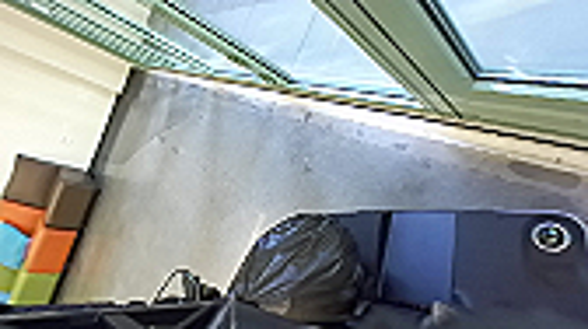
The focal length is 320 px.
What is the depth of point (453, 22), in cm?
64.1
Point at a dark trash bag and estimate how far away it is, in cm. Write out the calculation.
Location: (299, 278)
Edge pixels: (254, 250), (357, 284)
Size in the image = √((357 - 254)² + (284 - 250)²) = 108 px
True size ≈ 24.5 cm
Depth = focal length × true size / size in the image = 320 × 24.5 / 108 = 72.6 cm
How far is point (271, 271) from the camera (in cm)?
67.7
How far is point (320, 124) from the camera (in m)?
1.45
